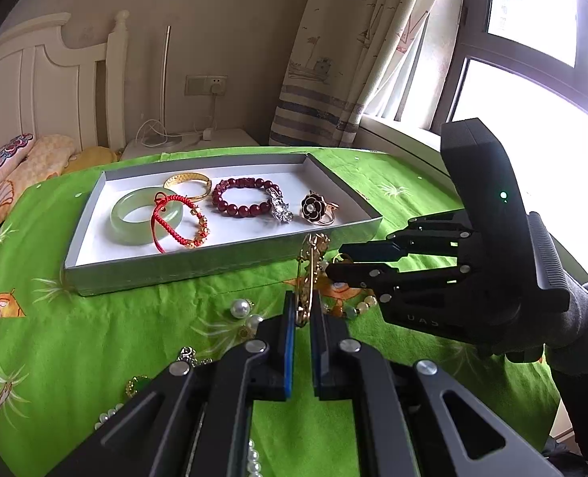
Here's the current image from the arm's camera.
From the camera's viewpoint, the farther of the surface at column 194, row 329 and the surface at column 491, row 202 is the surface at column 194, row 329.
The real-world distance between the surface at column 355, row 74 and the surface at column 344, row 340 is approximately 79 centimetres.
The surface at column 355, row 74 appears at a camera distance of 62 centimetres.
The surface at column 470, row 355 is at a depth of 15 centimetres.
